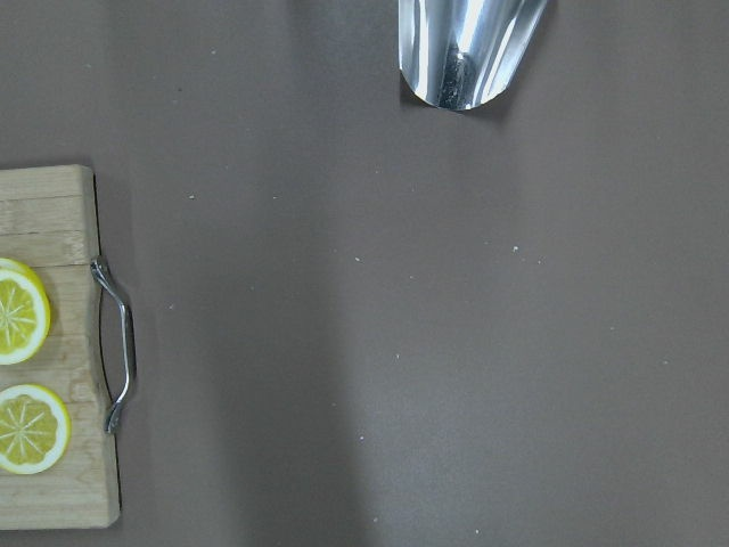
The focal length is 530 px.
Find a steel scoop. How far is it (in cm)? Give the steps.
Location: (461, 46)
Opposite edges: (399, 55), (522, 55)
Span in pixels = 522 - 399 = 123 px
Real span ≈ 7.6 cm
Depth = focal length × real span / span in pixels = 530 × 7.6 / 123 = 32.7 cm
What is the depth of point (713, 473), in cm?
34.4
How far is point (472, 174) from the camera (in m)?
0.344
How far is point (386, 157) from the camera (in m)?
0.347
